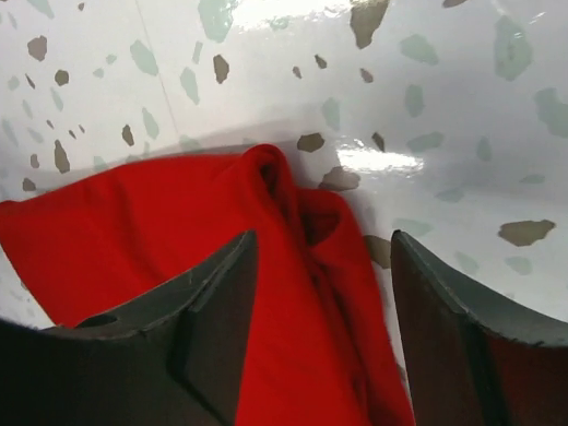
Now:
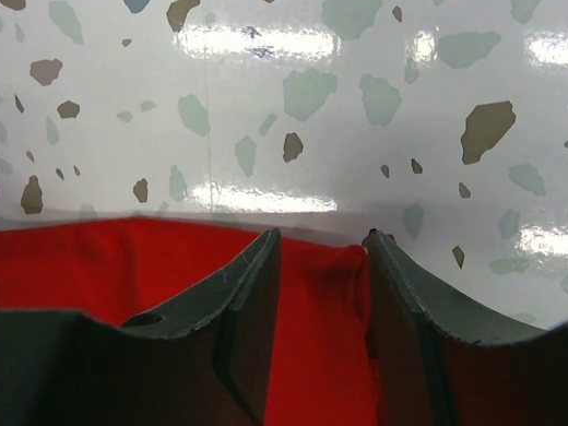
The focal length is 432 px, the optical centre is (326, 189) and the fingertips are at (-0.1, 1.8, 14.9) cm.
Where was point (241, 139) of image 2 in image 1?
[183, 71]
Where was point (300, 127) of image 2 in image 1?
[222, 48]
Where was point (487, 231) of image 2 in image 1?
[397, 111]
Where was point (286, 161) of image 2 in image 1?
[220, 82]
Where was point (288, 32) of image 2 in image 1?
out of view
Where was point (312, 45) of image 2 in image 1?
out of view
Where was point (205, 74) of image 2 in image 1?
[142, 19]
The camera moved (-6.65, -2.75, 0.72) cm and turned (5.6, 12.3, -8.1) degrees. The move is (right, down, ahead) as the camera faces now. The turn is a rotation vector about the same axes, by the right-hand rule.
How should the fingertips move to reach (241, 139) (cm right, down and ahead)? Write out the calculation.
Same point in image 1: (183, 71)
Lens distortion: small
Without the rotation = (183, 71) rotated by (-5.6, -12.3, 8.1) degrees = (93, 79)
Disparity in x = 93 - 241 = -148 px
Pixels from centre = 93 - 326 = -233 px
Depth = (focal length · move right - pixels from centre · move ahead) / disparity = (432 · (-6.65) - (-233) · 0.72) / (-148) = (-2872.8 - (-167.76)) / (-148) = -2705.04 / (-148) = 18.3 cm
Right of the camera = (x - centre x) · depth / focal length = (241 - 326) · 18.3 / 432 = -3.6 cm
Down from the camera = (y - centre y) · depth / focal length = (139 - 189) · 18.3 / 432 = -2.1 cm
Offset = (right, down, depth) - fingertips = (-3.6, -2.1, 18.3) - (-0.1, 1.8, 14.9) = (-3.5, -3.9, 3.4) cm
Would the fingertips close on that exact spot? no
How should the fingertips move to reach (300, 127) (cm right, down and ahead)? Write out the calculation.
Same point in image 1: (222, 48)
Lens distortion: small
Without the rotation = (222, 48) rotated by (-5.6, -12.3, 8.1) degrees = (142, 65)
Disparity in x = 142 - 300 = -158 px
Pixels from centre = 142 - 326 = -184 px
Depth = (focal length · move right - pixels from centre · move ahead) / disparity = (432 · (-6.65) - (-184) · 0.72) / (-158) = (-2872.8 - (-132.48)) / (-158) = -2740.32 / (-158) = 17.3 cm
Right of the camera = (x - centre x) · depth / focal length = (300 - 326) · 17.3 / 432 = -1.0 cm
Down from the camera = (y - centre y) · depth / focal length = (127 - 189) · 17.3 / 432 = -2.5 cm
Offset = (right, down, depth) - fingertips = (-1.0, -2.5, 17.3) - (-0.1, 1.8, 14.9) = (-0.9, -4.3, 2.4) cm
Would the fingertips close on that exact spot? no
